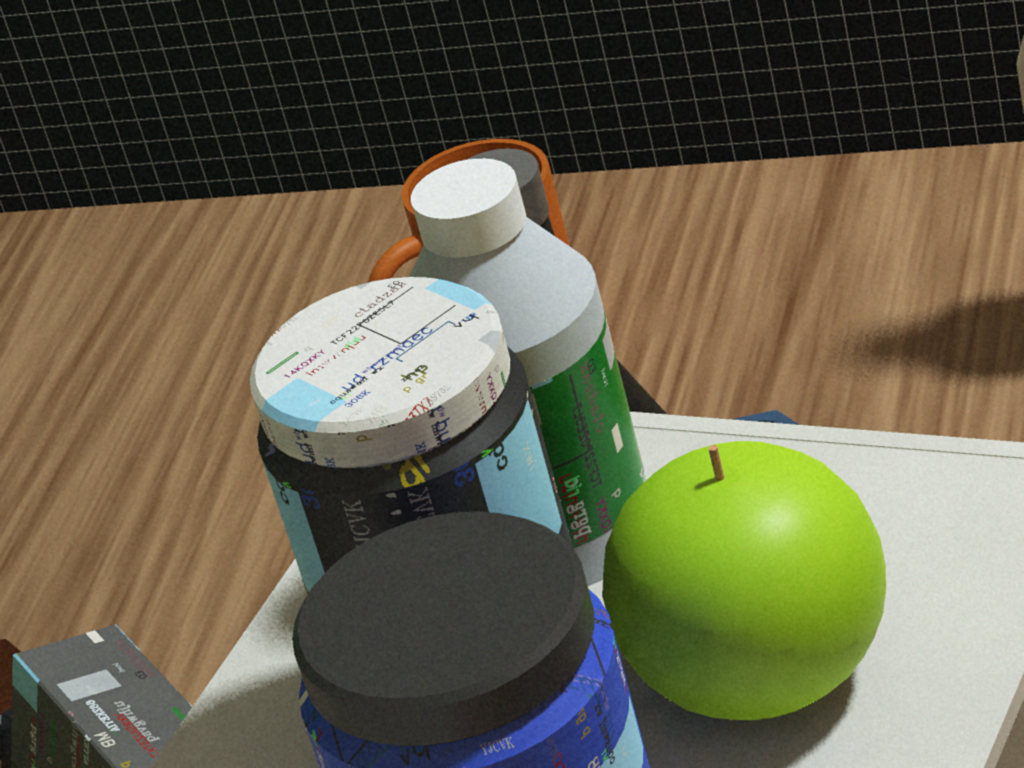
Q: So how far away from us is point (x=698, y=503) in this picture?
A: About 812 mm.
Q: How far from the camera would you say the jar located at (x=463, y=653) is?
A: About 718 mm.
Q: Need depth of point (x=733, y=158) from the camera.
A: About 1823 mm.
Q: If you measured from the camera, would point (x=757, y=420) or point (x=582, y=499) be closer?
A: Point (x=582, y=499).
